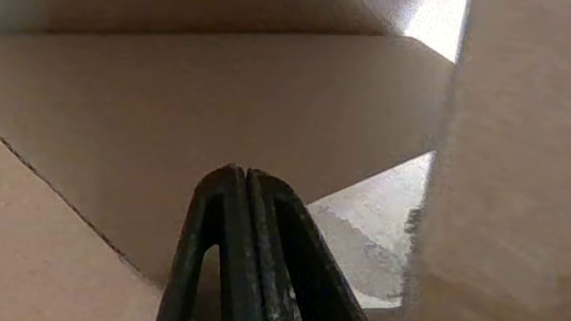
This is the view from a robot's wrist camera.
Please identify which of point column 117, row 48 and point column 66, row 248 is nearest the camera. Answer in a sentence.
Of point column 117, row 48 and point column 66, row 248, the camera is closer to point column 66, row 248.
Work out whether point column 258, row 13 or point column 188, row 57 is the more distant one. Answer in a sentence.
Ranking point column 258, row 13 and point column 188, row 57 by depth, the farther comes out as point column 258, row 13.
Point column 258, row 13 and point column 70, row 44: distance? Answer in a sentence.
Measured point to point, point column 258, row 13 and point column 70, row 44 are 9.6 cm apart.
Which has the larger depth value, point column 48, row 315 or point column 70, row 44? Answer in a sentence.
Of point column 48, row 315 and point column 70, row 44, the one farther from the camera is point column 70, row 44.
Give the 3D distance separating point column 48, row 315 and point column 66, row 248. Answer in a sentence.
Point column 48, row 315 and point column 66, row 248 sit about 1.5 cm from each other.
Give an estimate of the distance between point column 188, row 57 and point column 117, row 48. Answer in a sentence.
In the real scene, point column 188, row 57 and point column 117, row 48 are separated by 2.5 cm, point to point.
